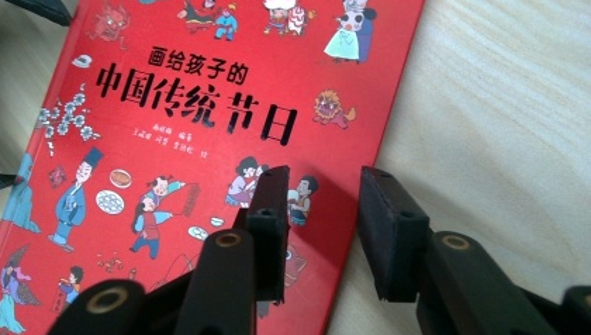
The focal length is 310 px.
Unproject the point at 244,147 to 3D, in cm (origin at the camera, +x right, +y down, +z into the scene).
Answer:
(-2.4, -0.9, 14.1)

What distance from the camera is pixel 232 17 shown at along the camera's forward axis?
15.0 cm

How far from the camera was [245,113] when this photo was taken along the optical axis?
0.467 ft

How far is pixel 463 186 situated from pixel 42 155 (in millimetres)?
208

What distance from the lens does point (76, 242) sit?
150mm

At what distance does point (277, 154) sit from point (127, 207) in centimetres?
7.8

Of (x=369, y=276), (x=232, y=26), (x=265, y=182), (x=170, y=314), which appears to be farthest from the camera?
(x=232, y=26)

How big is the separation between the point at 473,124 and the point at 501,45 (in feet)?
0.105

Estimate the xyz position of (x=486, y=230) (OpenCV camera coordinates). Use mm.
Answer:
(68, 22, 109)

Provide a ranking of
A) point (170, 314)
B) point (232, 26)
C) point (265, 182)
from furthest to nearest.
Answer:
point (232, 26) → point (265, 182) → point (170, 314)

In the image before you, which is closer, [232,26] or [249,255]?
[249,255]

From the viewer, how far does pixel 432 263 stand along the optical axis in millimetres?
66

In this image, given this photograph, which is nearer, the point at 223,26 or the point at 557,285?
the point at 557,285

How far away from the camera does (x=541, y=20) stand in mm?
113

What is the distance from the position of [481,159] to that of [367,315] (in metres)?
0.073

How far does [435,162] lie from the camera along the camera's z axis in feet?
0.382

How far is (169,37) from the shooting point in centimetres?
15.8

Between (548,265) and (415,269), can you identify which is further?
(548,265)

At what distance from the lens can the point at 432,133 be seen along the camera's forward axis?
0.387 feet

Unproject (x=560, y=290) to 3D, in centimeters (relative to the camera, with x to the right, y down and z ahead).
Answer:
(8.7, 4.0, 10.0)

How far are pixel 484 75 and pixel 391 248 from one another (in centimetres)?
8.5

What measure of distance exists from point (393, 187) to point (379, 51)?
0.071m

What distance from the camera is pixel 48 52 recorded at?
18.4 cm
